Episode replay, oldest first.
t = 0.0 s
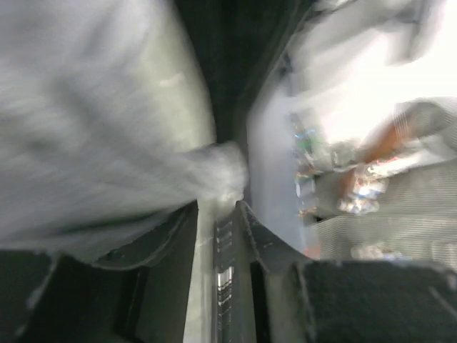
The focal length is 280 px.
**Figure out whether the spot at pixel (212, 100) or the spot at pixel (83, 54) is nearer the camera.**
The spot at pixel (212, 100)

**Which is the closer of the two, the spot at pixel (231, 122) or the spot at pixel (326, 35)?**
The spot at pixel (231, 122)

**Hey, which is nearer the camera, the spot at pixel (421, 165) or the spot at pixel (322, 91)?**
The spot at pixel (421, 165)

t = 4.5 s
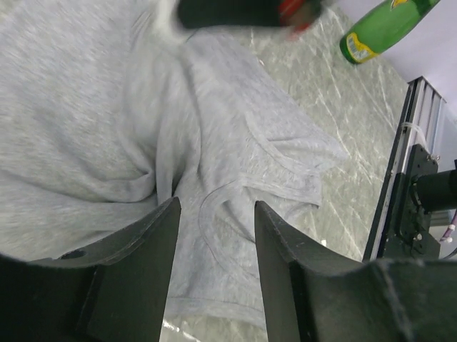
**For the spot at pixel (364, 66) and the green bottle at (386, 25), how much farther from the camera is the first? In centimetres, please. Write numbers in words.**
Nine centimetres

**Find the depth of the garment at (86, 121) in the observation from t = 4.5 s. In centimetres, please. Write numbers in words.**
Twenty-six centimetres

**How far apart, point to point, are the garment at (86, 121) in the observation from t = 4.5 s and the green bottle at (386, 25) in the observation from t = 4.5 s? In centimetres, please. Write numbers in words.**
Forty-five centimetres

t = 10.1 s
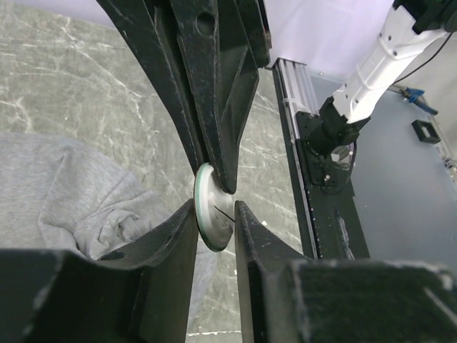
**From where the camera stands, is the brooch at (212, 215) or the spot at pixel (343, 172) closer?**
The brooch at (212, 215)

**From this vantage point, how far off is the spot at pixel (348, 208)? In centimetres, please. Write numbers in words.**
Fifty-nine centimetres

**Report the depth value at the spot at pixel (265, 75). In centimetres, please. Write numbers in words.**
Seventy-two centimetres

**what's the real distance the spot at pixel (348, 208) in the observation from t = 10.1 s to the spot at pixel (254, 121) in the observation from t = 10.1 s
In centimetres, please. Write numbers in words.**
Twenty-eight centimetres

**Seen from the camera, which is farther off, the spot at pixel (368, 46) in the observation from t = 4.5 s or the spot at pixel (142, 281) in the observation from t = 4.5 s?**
The spot at pixel (368, 46) in the observation from t = 4.5 s

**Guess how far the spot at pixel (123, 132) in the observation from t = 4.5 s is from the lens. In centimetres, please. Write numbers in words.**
Twenty-eight centimetres

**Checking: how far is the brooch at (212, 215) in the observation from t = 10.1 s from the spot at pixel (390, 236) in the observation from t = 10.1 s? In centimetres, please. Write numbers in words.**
Sixty-one centimetres

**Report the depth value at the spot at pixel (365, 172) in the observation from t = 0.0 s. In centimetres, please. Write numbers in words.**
Ninety-seven centimetres

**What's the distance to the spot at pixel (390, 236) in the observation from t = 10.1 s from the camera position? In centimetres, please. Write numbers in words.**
Sixty centimetres

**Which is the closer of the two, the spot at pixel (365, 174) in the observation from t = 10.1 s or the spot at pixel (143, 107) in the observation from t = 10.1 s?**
The spot at pixel (143, 107) in the observation from t = 10.1 s

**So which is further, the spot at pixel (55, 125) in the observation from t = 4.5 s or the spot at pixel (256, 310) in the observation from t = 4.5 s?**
The spot at pixel (256, 310) in the observation from t = 4.5 s

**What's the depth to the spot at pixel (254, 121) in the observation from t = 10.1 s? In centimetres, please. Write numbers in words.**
Sixty-three centimetres

